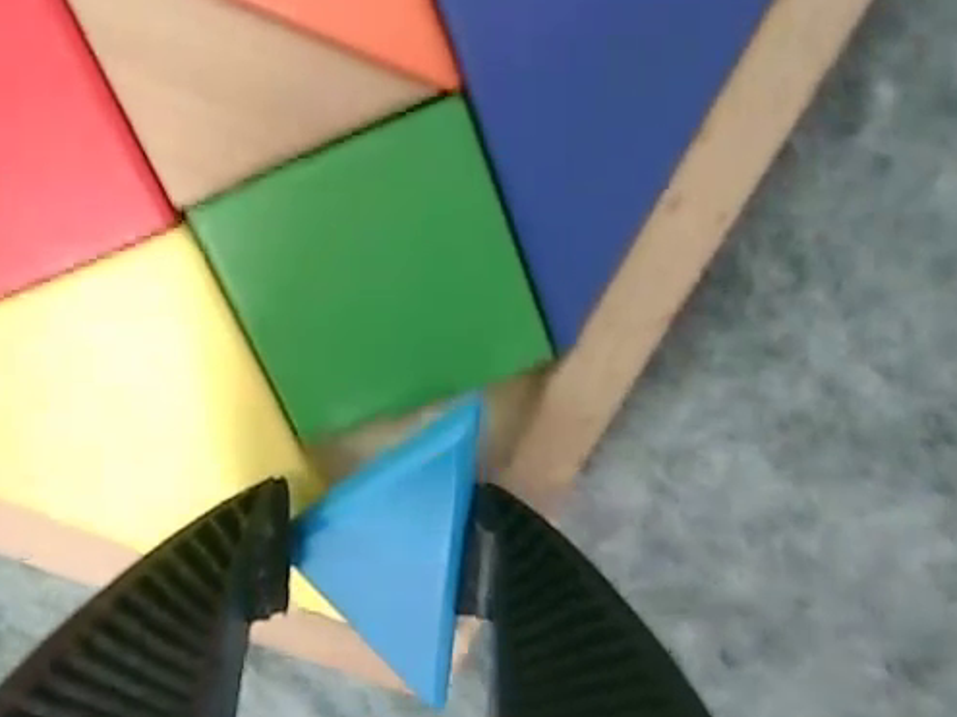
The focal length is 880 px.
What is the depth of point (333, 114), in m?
0.109
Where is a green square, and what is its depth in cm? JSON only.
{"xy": [370, 269], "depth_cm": 11.5}
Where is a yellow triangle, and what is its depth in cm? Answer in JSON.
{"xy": [87, 395], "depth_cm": 12.8}
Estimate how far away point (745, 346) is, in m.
0.124
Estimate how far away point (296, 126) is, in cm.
10.9
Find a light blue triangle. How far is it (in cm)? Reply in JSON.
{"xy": [397, 559], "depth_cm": 11.6}
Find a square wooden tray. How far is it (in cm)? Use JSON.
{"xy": [747, 161], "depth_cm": 10.5}
